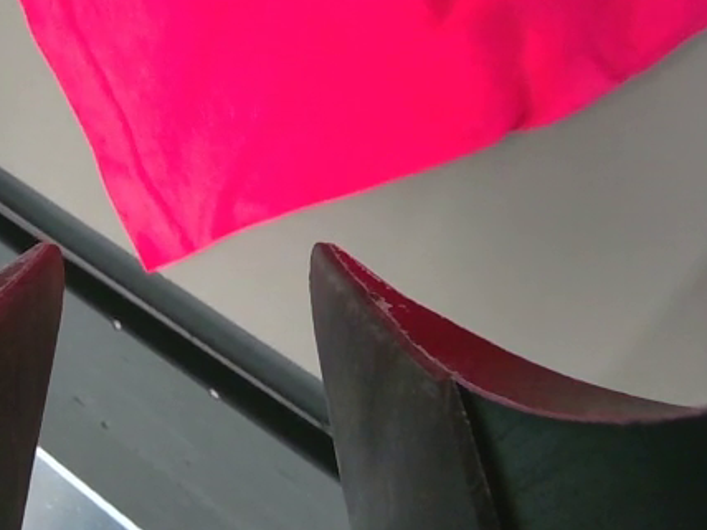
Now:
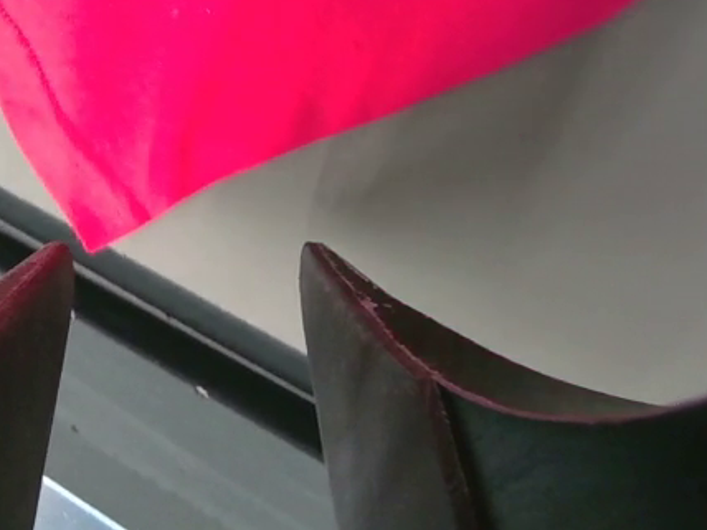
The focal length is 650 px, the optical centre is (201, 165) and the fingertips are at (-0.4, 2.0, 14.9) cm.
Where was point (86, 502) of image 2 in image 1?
[100, 495]
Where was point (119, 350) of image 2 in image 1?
[152, 357]
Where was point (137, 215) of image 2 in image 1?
[186, 247]
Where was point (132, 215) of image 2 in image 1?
[182, 247]
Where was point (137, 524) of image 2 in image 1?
[142, 516]
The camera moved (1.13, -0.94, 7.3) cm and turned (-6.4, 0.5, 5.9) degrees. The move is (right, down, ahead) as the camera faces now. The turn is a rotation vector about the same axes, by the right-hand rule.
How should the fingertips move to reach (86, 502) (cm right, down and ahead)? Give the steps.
In image 1: (100, 495)
Lens distortion: small
With the camera's turn undone = (100, 495) rotated by (6.4, -0.5, -5.9) degrees = (128, 417)
Shift in y = 417 - 502 = -85 px
Pixels from centre = 417 - 165 = 252 px
Depth = (focal length * move down - pixels from centre * move ahead) / shift = (650 * (-0.94) - 252 * 7.3) / (-85) = (-611 - 1839.6) / (-85) = -2450.6 / (-85) = 28.8 cm
Right of the camera ≈ -5.1 cm
Down from the camera ≈ 15.1 cm
From the fingertips = (right, down, depth) - fingertips = (-5.1, 15.1, 28.8) - (-0.4, 2.0, 14.9) = (-4.7, 13.1, 13.9) cm
Would the fingertips close on that exact spot? no
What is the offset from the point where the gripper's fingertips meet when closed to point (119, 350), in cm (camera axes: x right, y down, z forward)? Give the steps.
In image 1: (152, 357)
Lens distortion: small
With the camera's turn undone = (152, 357) rotated by (6.4, -0.5, -5.9) degrees = (163, 285)
Shift in y = 285 - 350 = -65 px
Pixels from centre = 285 - 165 = 120 px
Depth = (focal length * move down - pixels from centre * move ahead) / shift = (650 * (-0.94) - 120 * 7.3) / (-65) = (-611 - 876) / (-65) = -1487 / (-65) = 22.9 cm
Right of the camera = (x - centre x) * depth / focal length = (119 - 201) * 22.9 / 650 = -2.9 cm
Down from the camera = (y - centre y) * depth / focal length = (350 - 165) * 22.9 / 650 = 6.5 cm
From the fingertips = (right, down, depth) - fingertips = (-2.9, 6.5, 22.9) - (-0.4, 2.0, 14.9) = (-2.5, 4.5, 8.0) cm
Would the fingertips close on that exact spot? no
